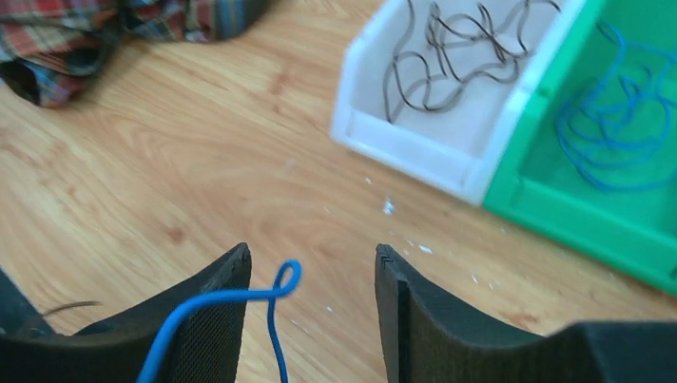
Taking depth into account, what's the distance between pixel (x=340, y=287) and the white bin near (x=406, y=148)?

About 10.7 cm.

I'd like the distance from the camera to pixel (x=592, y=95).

About 31.4 cm.

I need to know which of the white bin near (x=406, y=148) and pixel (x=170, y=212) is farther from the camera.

Pixel (x=170, y=212).

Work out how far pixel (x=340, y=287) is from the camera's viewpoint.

About 28.6 cm.

